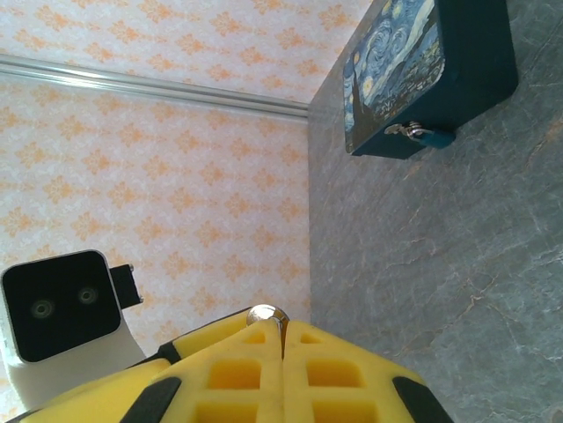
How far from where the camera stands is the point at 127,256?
0.700m

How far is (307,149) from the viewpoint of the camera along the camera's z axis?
34.87 inches

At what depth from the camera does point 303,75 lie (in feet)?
2.529

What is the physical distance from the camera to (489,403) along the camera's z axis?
0.281 m

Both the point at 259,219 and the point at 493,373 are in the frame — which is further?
the point at 259,219

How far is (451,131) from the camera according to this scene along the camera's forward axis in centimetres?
34.6

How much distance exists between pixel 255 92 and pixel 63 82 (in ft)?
1.395

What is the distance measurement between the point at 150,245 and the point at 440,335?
57.9 centimetres

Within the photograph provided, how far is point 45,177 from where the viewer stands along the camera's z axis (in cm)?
69.9

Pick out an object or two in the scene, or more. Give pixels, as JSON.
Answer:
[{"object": "small silvery key", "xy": [265, 314]}]

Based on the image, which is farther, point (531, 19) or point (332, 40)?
point (332, 40)

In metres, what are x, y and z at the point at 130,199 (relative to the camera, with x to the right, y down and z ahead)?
(-0.330, -0.019, 0.732)

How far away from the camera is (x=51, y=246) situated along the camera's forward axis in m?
0.669

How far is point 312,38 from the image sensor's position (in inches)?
26.04

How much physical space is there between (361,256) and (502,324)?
0.831ft

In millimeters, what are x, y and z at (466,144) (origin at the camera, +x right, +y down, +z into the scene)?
(175, -61, 329)

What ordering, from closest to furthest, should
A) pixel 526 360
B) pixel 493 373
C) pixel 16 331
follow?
1. pixel 16 331
2. pixel 526 360
3. pixel 493 373

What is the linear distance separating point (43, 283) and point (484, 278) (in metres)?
0.317
